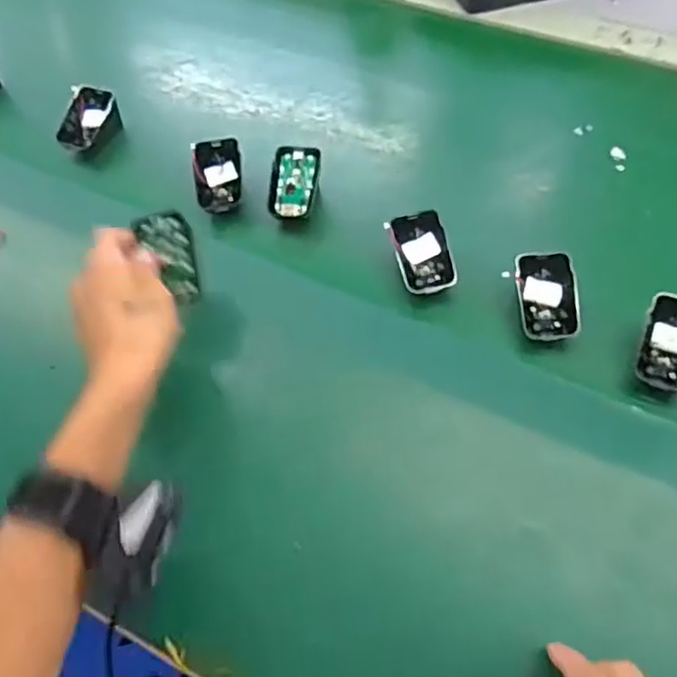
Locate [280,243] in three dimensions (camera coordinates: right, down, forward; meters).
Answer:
(-0.052, -0.087, 0.605)

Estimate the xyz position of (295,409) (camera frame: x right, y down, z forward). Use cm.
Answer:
(-3.6, 6.0, 55.3)

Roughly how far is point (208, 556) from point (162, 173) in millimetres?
375

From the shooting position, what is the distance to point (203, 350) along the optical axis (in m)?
0.560

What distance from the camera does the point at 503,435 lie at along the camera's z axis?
0.510 metres

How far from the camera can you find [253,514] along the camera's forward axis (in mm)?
535

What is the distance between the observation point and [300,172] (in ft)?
1.985

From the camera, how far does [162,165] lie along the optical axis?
67.3cm

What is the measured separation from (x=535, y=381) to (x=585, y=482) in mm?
83

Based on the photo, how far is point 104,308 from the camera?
44.0cm

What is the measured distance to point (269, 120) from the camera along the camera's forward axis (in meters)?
0.695

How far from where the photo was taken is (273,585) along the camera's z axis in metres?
0.523

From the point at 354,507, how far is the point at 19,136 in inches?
20.89

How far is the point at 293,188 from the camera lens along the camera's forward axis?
1.981 feet

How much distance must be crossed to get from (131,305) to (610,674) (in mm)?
362

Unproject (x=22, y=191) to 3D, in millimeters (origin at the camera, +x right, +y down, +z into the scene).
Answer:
(-311, -145, 658)
